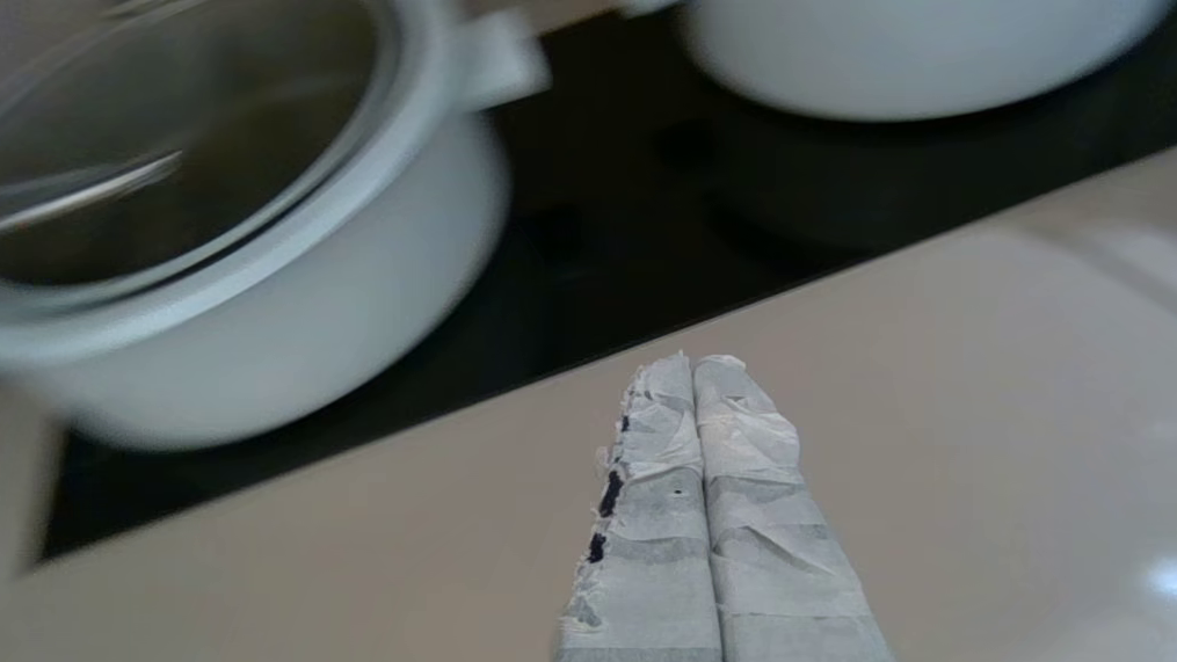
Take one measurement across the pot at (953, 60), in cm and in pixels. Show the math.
Physical span ≈ 26.8 cm
Opposite edges: (695, 60), (1109, 60)
Span in the image = 1109 − 695 = 414 px
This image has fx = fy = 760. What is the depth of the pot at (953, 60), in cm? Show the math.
Depth = focal length × physical span / span in the image = 760 × 26.8 / 414 = 49.2 cm
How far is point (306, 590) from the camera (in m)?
0.373
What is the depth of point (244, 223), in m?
0.358
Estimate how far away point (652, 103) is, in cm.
56.6
